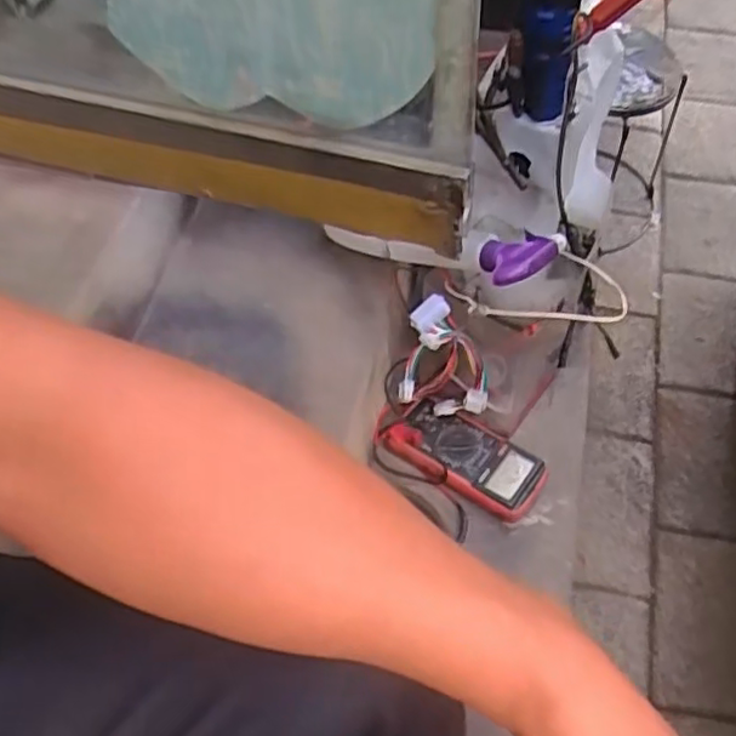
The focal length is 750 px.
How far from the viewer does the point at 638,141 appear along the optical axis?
1504mm

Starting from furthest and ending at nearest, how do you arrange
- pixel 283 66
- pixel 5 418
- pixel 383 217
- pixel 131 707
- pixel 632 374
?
pixel 632 374
pixel 383 217
pixel 283 66
pixel 131 707
pixel 5 418

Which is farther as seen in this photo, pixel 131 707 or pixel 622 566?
pixel 622 566

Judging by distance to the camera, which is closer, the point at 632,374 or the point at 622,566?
the point at 622,566

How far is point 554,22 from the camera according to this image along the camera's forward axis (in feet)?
2.27

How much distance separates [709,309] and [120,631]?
1143mm

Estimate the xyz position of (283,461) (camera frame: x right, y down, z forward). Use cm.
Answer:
(-3.1, 3.5, 28.2)

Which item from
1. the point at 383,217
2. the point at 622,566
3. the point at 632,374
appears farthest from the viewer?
the point at 632,374

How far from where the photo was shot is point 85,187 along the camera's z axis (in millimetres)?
789

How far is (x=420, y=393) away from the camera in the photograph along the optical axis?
2.948ft

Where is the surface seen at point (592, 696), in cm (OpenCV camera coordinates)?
(8.6, 12.6, 27.1)

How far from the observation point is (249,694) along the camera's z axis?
1.008 ft

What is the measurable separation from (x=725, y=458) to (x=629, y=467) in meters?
0.15

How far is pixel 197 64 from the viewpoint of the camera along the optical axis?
641 mm

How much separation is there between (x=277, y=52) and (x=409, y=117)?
4.24 inches

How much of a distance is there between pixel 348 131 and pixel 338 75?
0.06 meters

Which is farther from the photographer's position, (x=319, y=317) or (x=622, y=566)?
(x=622, y=566)

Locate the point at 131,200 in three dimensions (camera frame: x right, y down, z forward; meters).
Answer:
(-0.236, -0.167, 0.819)

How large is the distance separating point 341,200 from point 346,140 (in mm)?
55

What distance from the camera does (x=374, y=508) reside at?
0.29 metres

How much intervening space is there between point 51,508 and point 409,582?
129mm

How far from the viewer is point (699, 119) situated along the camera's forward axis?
1499 mm

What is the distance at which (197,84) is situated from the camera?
2.147 feet
